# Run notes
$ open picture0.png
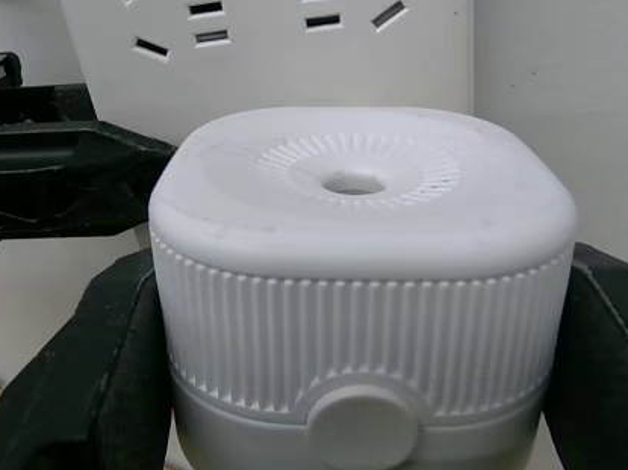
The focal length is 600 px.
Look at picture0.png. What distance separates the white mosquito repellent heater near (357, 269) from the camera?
64 mm
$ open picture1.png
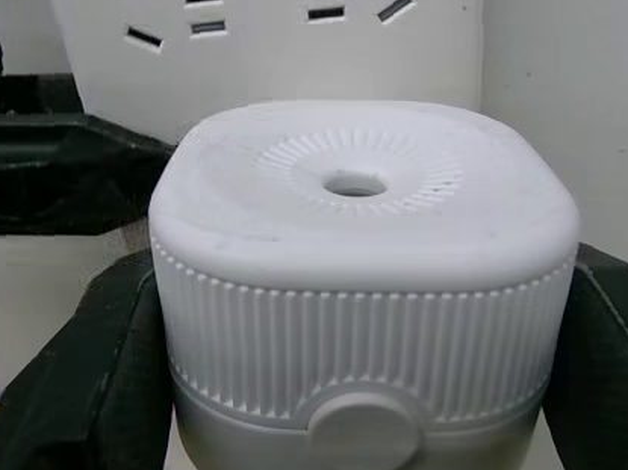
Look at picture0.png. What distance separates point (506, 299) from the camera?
68 mm
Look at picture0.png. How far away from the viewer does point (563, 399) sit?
81 mm
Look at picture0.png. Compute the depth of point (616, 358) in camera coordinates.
69 mm
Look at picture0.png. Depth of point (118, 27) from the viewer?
117 mm
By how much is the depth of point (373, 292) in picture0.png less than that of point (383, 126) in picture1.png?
36 mm
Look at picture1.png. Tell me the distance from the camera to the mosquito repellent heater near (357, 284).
64 mm
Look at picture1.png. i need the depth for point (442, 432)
73 mm
